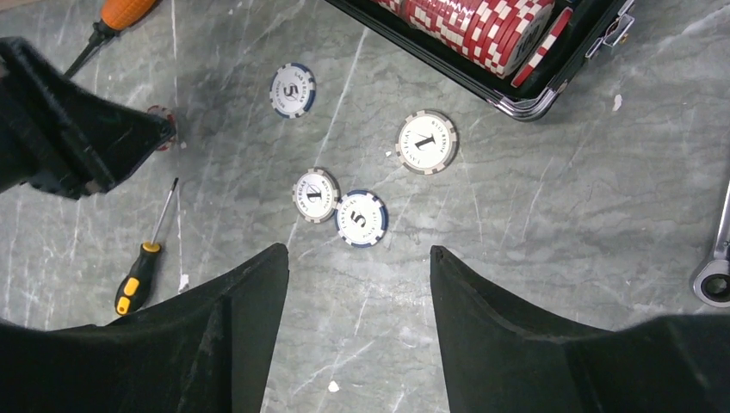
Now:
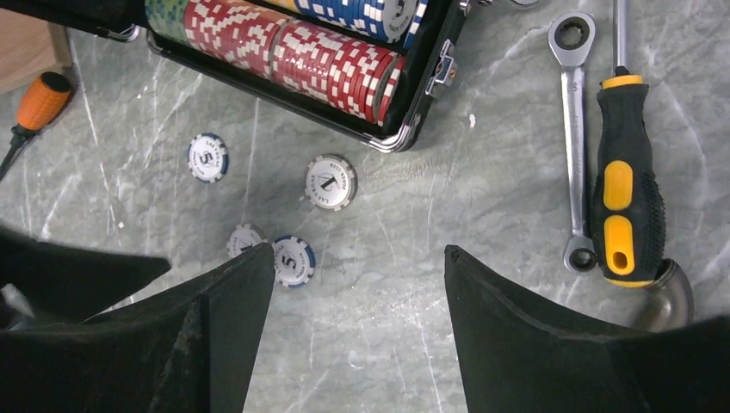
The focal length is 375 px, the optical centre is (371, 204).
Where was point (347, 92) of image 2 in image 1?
[492, 37]
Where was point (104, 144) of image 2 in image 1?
[183, 57]
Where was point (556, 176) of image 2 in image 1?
[708, 186]
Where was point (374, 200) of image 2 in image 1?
[472, 171]
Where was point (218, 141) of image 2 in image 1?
[308, 74]
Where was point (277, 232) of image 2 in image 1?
[352, 185]
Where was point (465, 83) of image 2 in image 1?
[620, 57]
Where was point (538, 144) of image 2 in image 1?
[695, 144]
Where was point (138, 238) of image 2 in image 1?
[198, 162]
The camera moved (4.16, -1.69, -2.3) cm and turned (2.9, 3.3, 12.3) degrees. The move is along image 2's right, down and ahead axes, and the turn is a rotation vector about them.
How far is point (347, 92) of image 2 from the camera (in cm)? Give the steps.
In image 1: (492, 37)
Lens distortion: small
Corrected for the turn = (492, 37) rotated by (-2.9, -3.3, -12.3) degrees = (432, 43)
Disparity in x = 432 - 347 = 85 px
Pixels from centre = 432 - 371 = 61 px
Depth = (focal length * move right - pixels from centre * move ahead) / disparity = (375 * 4.16 - 61 * (-2.3)) / 85 = (1560 - (-140.3)) / 85 = 1700.3 / 85 = 20.0 cm
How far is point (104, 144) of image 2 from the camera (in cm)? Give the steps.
In image 1: (183, 57)
Lens distortion: small
Corrected for the turn = (183, 57) rotated by (-2.9, -3.3, -12.3) degrees = (133, 120)
Disparity in x = 133 - 104 = 29 px
Pixels from centre = 133 - 371 = -238 px
Depth = (focal length * move right - pixels from centre * move ahead) / disparity = (375 * 4.16 - (-238) * (-2.3)) / 29 = (1560 - 547.4) / 29 = 1012.6 / 29 = 34.9 cm
